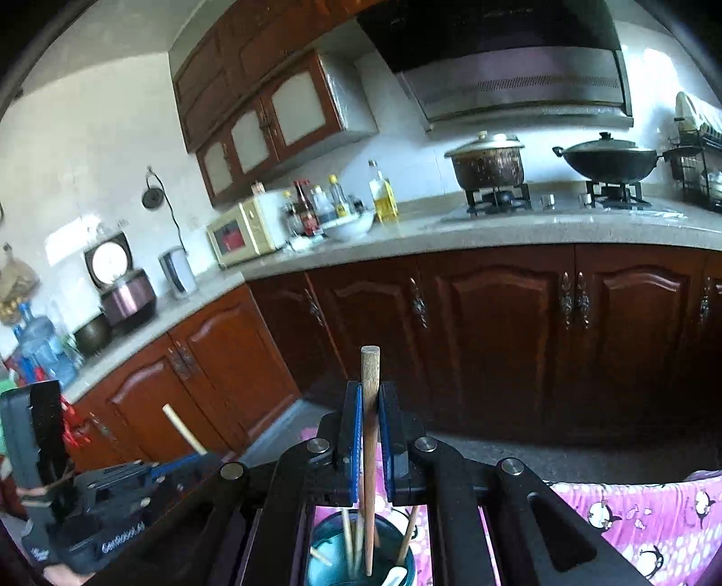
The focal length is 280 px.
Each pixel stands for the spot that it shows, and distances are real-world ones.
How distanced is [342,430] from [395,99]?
1.307 metres

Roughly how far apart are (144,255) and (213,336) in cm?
72.4

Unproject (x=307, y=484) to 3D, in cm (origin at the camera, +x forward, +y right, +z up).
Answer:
(6.6, -1.5, -4.5)

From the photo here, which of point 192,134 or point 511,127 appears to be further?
point 192,134

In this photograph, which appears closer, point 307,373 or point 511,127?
point 511,127

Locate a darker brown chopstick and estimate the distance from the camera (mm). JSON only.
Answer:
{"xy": [370, 382], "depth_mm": 116}

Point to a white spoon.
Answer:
(395, 576)

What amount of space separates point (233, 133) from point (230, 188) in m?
0.324

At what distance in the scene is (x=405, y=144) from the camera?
1.024 meters

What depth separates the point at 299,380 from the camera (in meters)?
1.356

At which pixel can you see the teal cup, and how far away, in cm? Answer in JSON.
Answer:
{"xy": [324, 549], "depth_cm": 22.8}

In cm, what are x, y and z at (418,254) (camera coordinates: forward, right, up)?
(68.4, 13.7, 16.6)

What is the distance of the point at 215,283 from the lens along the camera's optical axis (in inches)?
42.45

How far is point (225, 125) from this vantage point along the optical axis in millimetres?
1090

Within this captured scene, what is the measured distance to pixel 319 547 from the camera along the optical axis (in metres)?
0.226

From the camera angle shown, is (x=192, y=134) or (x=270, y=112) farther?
(x=192, y=134)

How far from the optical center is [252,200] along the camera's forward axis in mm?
1145

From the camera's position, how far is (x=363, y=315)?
2.930 ft

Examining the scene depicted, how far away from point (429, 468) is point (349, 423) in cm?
3.3

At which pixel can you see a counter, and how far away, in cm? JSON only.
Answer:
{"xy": [451, 230], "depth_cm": 59.2}

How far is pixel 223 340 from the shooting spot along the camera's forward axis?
1.059m
